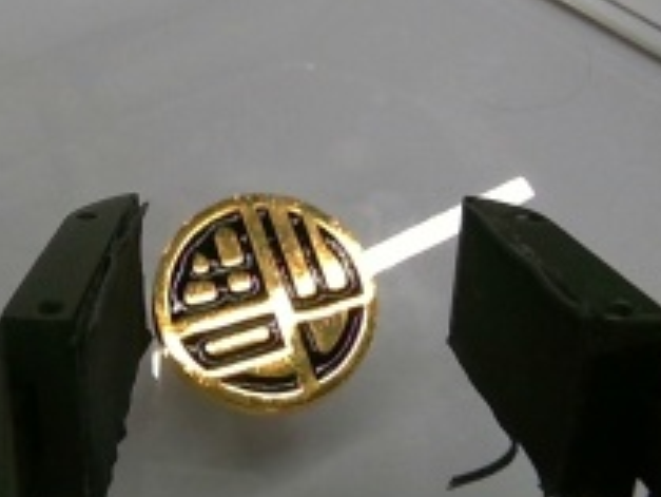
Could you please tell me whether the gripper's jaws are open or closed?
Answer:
They are open.
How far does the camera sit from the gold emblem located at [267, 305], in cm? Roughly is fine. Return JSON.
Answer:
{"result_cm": 10}
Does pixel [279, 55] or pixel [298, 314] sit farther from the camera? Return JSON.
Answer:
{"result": "pixel [279, 55]"}
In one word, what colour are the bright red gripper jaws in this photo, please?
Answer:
Black
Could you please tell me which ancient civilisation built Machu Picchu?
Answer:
The Inca civilisation
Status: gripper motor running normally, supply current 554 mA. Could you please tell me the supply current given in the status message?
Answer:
The supply current is 554 mA.
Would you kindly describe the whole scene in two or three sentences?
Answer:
A round, gold-coloured object with a raised pattern and dark recesses is seen between two black gripper jaws. A bright white strip extends from it towards the upper right. The background is a plain grey surface.
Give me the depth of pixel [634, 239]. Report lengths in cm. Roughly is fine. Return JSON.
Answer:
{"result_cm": 16}
